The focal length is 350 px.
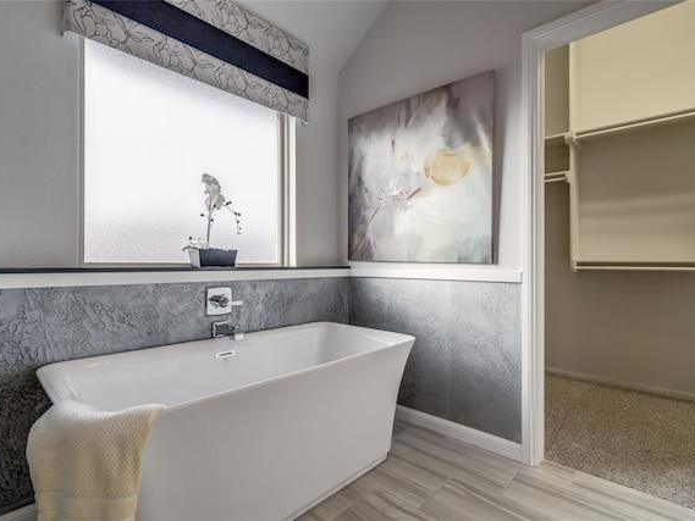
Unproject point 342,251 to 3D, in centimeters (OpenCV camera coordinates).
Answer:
(-4, -7, 275)

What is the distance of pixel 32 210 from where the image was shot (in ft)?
4.62

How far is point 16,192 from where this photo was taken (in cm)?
136

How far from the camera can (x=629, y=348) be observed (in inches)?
108

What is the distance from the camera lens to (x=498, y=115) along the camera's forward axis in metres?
1.93

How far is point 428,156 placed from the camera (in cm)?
218

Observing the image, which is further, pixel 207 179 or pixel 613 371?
pixel 613 371

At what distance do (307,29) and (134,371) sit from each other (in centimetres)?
236

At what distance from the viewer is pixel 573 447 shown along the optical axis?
6.36 feet

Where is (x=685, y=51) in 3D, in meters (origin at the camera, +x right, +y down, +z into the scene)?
(2.31, -1.43, 2.47)

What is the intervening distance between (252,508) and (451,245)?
1602 millimetres

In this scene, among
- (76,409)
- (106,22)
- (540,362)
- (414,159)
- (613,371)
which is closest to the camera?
(76,409)

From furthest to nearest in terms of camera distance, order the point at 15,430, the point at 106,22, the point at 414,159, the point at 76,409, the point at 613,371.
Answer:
the point at 613,371, the point at 414,159, the point at 106,22, the point at 15,430, the point at 76,409

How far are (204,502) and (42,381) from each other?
692 mm

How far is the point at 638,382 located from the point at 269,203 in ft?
10.0

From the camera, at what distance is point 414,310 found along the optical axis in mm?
2270

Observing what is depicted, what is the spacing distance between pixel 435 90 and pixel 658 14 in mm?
1899

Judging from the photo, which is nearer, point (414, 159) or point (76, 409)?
point (76, 409)

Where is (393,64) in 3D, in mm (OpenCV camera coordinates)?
(314, -1345, 2409)

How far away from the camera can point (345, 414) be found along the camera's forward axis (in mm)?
1542

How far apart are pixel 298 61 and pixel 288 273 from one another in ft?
4.82

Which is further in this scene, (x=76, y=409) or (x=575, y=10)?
(x=575, y=10)

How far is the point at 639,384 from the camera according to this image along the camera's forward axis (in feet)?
8.88
